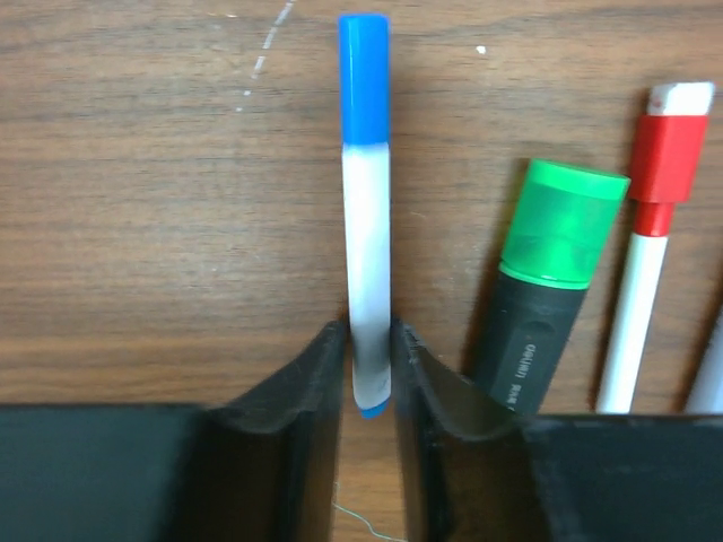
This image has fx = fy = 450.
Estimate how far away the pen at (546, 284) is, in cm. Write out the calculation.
Real size ≈ 2.6 cm
Opposite edges: (500, 267), (583, 299)
Size in pixels = √((583 - 500)² + (299 - 267)²) = 89 px
Distance from the camera = focal length · real size / size in pixels = 450 · 2.6 / 89 = 13.1 cm
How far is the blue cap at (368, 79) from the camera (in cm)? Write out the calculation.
Real size ≈ 1.1 cm
Opposite edges: (340, 79), (389, 79)
Size in pixels = 389 - 340 = 49 px
Distance from the camera = focal length · real size / size in pixels = 450 · 1.1 / 49 = 10.1 cm
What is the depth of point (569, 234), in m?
0.12
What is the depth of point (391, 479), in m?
0.18
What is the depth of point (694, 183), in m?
0.13
